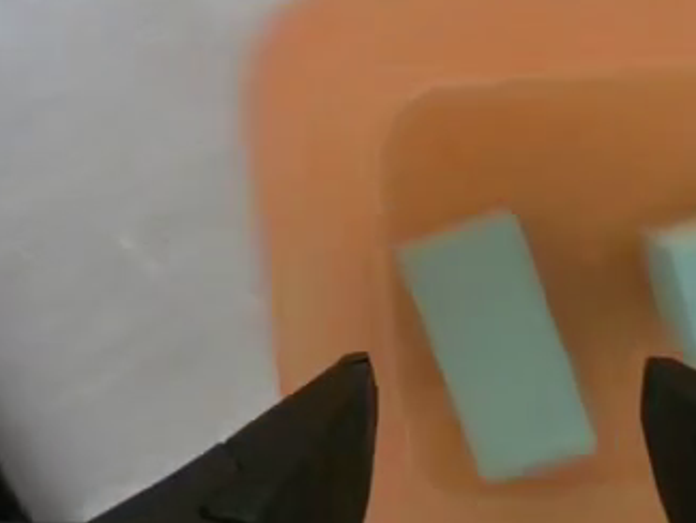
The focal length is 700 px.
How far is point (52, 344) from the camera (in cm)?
19.1
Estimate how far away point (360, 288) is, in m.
0.181
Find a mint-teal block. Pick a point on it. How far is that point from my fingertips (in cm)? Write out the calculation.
Where the fingertips would meet: pixel (513, 385), depth ≈ 11.0 cm
Mint-teal block: pixel (470, 271), depth ≈ 15.8 cm
Ahead = object depth - fingertip depth = 15.8 - 11.0 = 4.8 cm
Right of the fingertips ≈ -0.5 cm
Down from the fingertips ≈ -1.7 cm
Straight-line distance = √(ahead² + right² + down²) = √(4.8² + (-0.5)² + (-1.7)²) = 5.1 cm
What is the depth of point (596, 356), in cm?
18.0
